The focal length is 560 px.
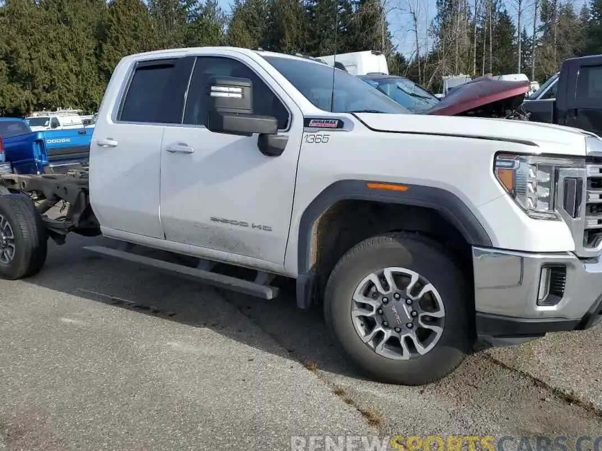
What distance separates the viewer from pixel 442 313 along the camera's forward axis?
297 centimetres

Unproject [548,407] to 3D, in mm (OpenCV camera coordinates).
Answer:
(1300, 956, 2958)

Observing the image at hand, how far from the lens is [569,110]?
29.0 feet

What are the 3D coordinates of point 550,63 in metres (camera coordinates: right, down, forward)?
(20.05, -13.01, 44.39)

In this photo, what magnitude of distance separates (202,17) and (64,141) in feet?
136

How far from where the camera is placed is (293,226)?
3.42 m

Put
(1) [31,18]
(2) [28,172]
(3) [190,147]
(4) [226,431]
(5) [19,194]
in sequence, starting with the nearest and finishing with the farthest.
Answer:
(4) [226,431], (3) [190,147], (5) [19,194], (2) [28,172], (1) [31,18]

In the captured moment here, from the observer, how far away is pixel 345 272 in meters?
3.19

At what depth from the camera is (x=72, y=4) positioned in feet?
123

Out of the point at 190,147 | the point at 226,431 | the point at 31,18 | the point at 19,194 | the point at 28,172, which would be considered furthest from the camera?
the point at 31,18

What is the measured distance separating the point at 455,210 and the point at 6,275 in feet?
14.7

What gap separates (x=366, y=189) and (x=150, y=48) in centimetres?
3641

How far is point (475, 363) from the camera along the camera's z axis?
3.48 m

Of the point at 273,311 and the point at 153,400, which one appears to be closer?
the point at 153,400

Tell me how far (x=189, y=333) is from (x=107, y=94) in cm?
219

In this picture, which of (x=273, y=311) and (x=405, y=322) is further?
(x=273, y=311)

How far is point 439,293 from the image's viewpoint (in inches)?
117

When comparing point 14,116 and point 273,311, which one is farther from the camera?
point 14,116

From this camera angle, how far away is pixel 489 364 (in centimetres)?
346

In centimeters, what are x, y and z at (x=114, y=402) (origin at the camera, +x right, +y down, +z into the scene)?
(-104, 99, 314)

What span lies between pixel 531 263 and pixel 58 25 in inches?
1515

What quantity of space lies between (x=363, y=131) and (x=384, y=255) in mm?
712

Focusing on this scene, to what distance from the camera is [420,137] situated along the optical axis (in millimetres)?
2953
